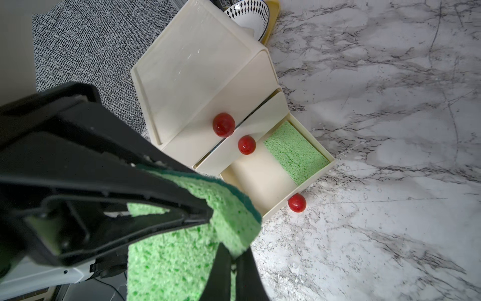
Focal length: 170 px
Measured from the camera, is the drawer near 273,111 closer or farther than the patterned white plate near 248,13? closer
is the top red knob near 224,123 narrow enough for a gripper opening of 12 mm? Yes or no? no
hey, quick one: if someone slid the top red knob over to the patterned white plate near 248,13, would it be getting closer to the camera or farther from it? farther
